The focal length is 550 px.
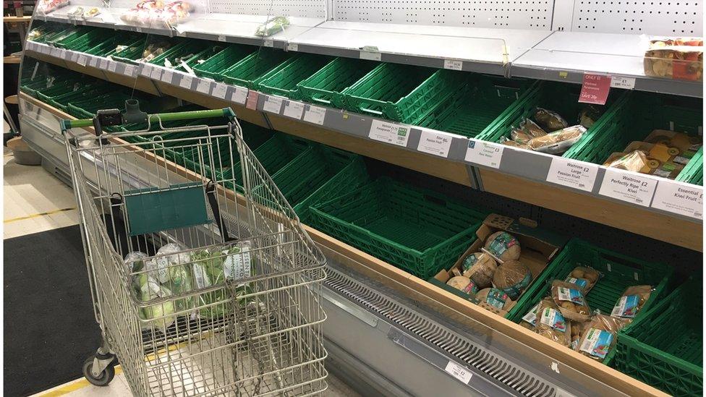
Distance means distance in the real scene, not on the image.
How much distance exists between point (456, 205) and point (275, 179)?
91 centimetres

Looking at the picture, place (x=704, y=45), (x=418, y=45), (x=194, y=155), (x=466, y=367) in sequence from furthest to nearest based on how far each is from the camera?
(x=194, y=155) → (x=418, y=45) → (x=466, y=367) → (x=704, y=45)

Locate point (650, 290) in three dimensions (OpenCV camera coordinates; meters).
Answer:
(0.98, 0.30, 1.79)

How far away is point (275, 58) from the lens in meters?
2.99

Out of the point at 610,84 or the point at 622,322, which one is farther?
the point at 622,322

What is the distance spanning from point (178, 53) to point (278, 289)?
2664 mm

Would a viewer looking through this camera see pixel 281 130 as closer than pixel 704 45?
No

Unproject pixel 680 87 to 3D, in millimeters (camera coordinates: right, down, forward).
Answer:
(805, -274, 1343)

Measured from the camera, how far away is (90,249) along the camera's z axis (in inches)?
69.7

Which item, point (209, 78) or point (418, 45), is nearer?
point (418, 45)

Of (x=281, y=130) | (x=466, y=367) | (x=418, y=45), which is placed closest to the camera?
(x=466, y=367)

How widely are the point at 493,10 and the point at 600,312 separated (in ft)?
4.17

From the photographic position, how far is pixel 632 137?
1.87 metres

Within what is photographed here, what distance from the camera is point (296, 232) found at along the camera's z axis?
5.33 feet

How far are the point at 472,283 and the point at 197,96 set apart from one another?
2.11 m

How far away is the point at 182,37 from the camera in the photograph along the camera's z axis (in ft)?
12.1

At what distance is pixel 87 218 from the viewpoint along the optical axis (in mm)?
1757

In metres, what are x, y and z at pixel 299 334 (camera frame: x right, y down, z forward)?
(-0.15, 0.38, 1.52)

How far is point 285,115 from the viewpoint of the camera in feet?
7.72

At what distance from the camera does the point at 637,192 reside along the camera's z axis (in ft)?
4.39

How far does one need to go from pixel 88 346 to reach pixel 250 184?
4.09ft

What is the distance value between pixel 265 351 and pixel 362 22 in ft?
5.88

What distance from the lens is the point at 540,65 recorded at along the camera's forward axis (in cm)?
161
